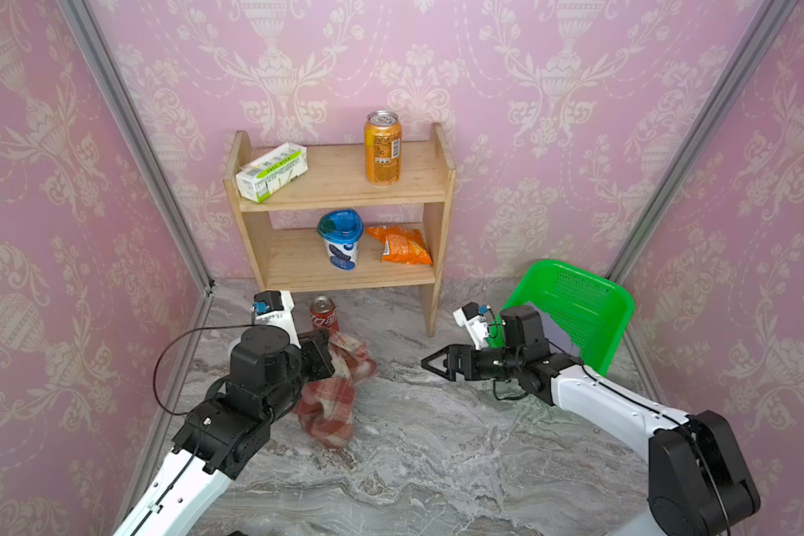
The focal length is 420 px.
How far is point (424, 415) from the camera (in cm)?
96.2
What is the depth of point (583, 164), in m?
0.977
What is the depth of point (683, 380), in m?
0.980
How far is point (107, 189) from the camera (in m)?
0.843
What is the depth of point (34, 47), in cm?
66.5
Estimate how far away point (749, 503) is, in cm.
46.3
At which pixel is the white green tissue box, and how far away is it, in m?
(259, 179), 0.731 m
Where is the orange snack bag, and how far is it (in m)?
(404, 244), 0.923 m
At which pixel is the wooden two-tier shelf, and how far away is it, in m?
(286, 262), 0.973 m
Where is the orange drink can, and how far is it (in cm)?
(383, 138), 70.9 cm
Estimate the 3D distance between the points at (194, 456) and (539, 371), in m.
0.488
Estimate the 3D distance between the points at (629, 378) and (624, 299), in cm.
19.7
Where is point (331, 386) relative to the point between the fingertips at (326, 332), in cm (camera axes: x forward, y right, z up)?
3.7, 0.3, -9.4
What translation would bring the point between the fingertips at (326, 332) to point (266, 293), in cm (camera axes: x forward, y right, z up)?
-11.8, -6.7, 5.8
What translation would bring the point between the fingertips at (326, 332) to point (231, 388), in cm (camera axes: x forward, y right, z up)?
-19.9, -8.6, -6.2
